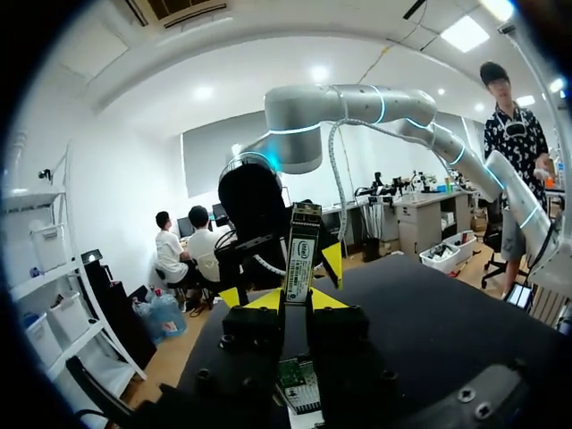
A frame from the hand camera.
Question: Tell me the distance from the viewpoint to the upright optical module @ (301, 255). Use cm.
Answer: 10

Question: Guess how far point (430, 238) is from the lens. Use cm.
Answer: 162

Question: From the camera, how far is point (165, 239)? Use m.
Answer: 1.85

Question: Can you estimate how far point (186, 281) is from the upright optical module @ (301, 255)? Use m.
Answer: 2.35

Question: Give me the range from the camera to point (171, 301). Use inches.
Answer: 55

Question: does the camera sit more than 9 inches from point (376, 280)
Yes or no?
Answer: Yes.

